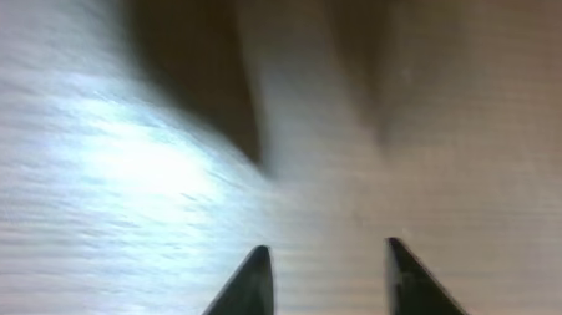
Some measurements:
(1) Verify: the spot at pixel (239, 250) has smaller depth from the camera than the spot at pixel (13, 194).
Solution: No
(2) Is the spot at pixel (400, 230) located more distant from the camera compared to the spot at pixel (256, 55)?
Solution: Yes
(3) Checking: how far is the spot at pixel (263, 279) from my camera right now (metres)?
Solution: About 0.082 m.
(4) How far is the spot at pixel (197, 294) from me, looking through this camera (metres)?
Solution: About 0.134 m.
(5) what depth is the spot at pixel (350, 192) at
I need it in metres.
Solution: 0.122 m or so.
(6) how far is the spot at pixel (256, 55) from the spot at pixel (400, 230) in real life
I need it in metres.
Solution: Somewhere around 0.078 m.
